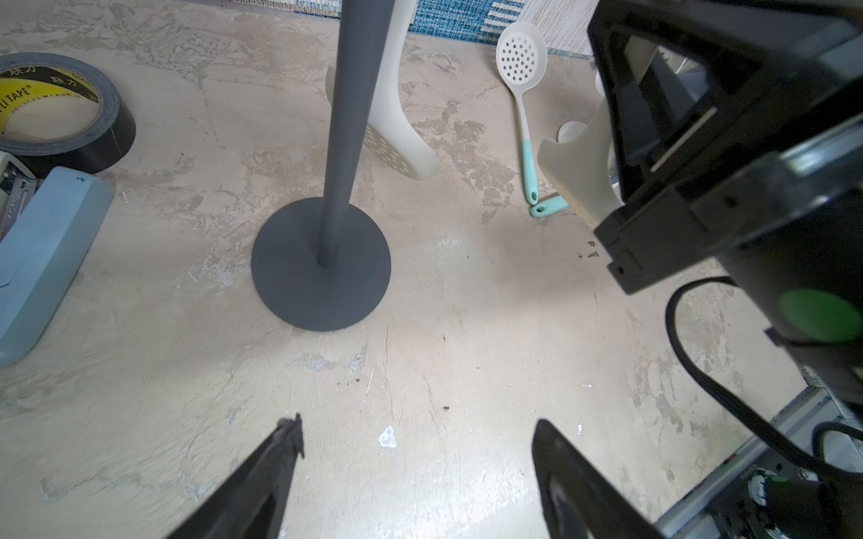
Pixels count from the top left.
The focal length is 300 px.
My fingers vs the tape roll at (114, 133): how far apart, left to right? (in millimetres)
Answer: left by 267 mm
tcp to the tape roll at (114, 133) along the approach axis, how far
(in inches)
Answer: 8.8 in
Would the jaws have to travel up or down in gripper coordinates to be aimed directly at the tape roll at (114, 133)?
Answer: up
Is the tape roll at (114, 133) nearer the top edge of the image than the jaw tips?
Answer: yes
